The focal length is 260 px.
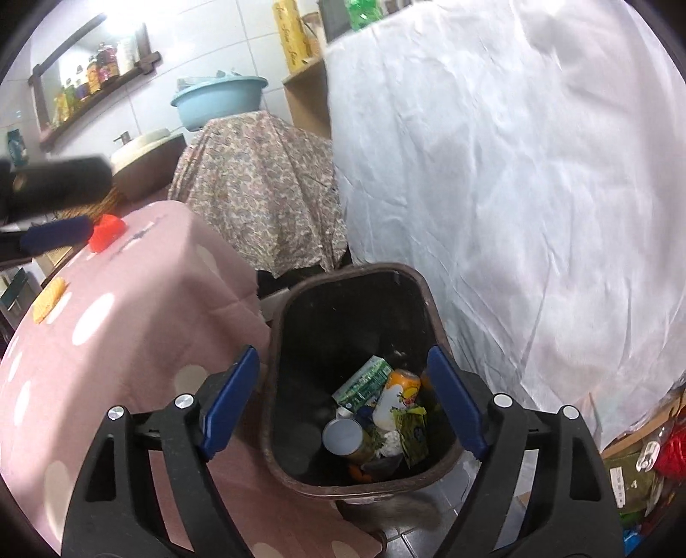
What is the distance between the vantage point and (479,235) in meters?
0.242

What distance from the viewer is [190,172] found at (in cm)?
63.0

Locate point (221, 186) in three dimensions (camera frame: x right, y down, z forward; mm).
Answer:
(-364, -271, 690)

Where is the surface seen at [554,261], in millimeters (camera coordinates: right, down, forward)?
(168, -13, 161)

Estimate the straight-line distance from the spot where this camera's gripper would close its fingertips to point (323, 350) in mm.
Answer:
347

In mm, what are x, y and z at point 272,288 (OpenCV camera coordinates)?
(-285, 41, 1021)

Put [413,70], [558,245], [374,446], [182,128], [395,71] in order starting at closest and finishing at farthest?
[558,245] < [413,70] < [395,71] < [374,446] < [182,128]

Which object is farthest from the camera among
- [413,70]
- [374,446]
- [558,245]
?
[374,446]

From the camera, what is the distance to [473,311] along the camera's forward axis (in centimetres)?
27.9

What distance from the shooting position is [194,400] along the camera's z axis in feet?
0.225

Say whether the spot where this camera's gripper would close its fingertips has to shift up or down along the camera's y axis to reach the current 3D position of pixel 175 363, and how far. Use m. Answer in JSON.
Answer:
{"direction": "down", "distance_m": 0.028}

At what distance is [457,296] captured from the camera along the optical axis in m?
0.307

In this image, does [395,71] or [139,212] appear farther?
[139,212]

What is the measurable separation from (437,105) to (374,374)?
0.443m

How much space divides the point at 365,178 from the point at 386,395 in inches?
15.97

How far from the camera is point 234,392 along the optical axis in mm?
81

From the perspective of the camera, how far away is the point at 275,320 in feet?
1.142

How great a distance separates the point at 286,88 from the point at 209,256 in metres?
1.053

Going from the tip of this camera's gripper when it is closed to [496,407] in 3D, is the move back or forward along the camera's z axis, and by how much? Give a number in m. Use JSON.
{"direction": "back", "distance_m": 0.065}

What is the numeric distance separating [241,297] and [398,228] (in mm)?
297

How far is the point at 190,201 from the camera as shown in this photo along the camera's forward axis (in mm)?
669

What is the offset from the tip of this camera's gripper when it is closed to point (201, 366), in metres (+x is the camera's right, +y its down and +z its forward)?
(-0.126, 0.041, 0.069)

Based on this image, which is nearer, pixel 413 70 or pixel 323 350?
pixel 413 70

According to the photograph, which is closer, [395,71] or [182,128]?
[395,71]

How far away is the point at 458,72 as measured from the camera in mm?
194

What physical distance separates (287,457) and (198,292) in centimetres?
19.5

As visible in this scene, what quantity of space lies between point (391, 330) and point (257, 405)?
259mm
